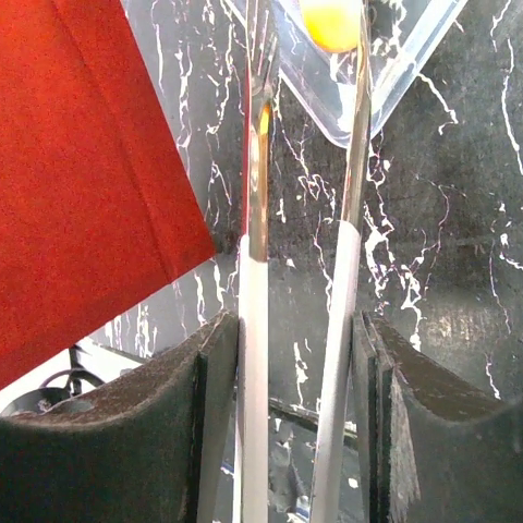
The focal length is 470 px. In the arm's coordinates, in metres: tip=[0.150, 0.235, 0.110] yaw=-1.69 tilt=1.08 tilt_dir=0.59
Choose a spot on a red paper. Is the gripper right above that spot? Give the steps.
Red paper: at (31, 218)
Spot straight below the gripper: (295, 320)
Offset right in the image ≈ -0.179 m
Offset up in the image ≈ 0.028 m
Image right, in the arm's axes = (cos(yaw), sin(yaw)) = (cos(-1.69), sin(-1.69)) = (-0.119, -0.993)
Image up, in the arm's axes = (-sin(yaw), cos(yaw)) = (0.993, -0.119)
Move = offset right * image right + offset up * image up = -0.179 * (-0.119, -0.993) + 0.028 * (0.993, -0.119) = (0.049, 0.174) m
Target = tip + move = (0.150, 0.235) + (0.049, 0.174) = (0.199, 0.409) m
Distance to move = sqrt(0.049^2 + 0.174^2) = 0.181 m
Lined up (within 0.02 m)? 0.181 >= 0.02, so no
